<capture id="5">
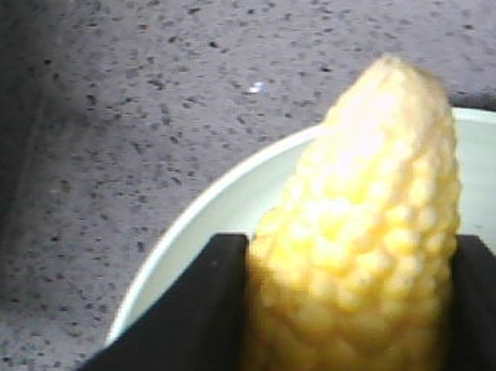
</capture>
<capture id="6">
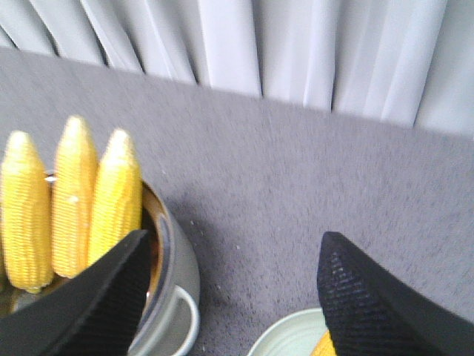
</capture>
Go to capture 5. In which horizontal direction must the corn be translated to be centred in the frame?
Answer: left
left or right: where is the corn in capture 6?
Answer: left
